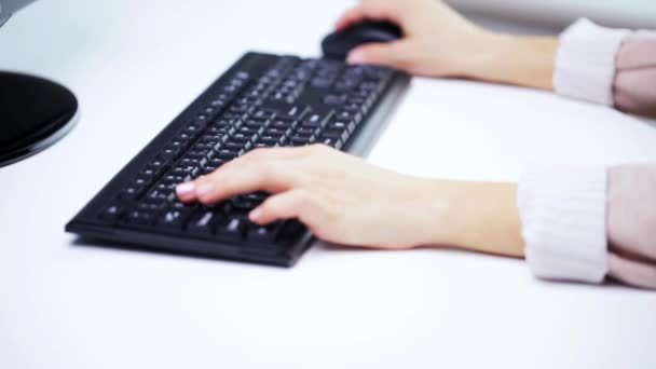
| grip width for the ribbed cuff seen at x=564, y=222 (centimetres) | 8 |
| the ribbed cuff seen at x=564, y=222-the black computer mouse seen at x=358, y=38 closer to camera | ribbed cuff |
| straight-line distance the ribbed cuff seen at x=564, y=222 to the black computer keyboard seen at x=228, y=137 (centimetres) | 29 |
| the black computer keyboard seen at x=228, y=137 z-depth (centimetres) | 98 |
